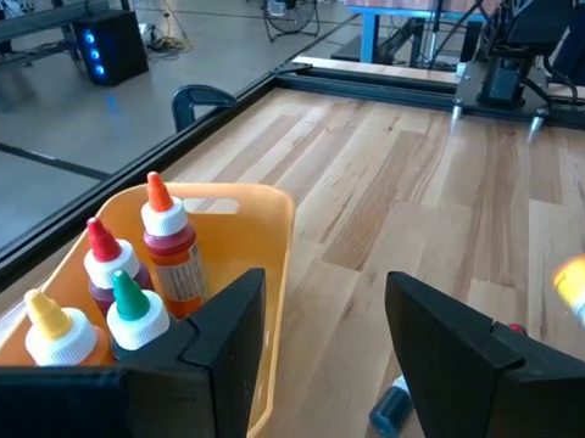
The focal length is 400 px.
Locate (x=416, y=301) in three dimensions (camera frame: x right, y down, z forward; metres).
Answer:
(0.027, 0.018, 0.087)

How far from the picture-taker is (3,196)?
214.0 centimetres

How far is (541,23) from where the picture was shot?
0.476m

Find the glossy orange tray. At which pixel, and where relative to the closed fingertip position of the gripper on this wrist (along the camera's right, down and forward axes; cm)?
[258, 237], offset (-4.0, -0.4, 22.6)

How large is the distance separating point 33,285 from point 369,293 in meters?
0.293

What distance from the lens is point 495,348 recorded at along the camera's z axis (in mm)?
65

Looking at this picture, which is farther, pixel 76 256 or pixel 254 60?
pixel 254 60

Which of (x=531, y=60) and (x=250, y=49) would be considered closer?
(x=531, y=60)

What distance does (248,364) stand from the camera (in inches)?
3.16

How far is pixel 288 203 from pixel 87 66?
383.4 centimetres

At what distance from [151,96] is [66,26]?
123.3cm

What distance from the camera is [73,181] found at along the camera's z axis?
7.309ft

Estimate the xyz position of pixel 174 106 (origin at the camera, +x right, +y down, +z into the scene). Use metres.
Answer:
(-0.183, -0.175, 0.617)

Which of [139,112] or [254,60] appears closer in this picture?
[139,112]

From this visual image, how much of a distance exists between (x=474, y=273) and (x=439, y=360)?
29.4 centimetres

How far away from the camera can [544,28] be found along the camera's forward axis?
482 mm

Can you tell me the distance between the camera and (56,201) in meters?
2.088

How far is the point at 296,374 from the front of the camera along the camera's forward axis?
0.272m
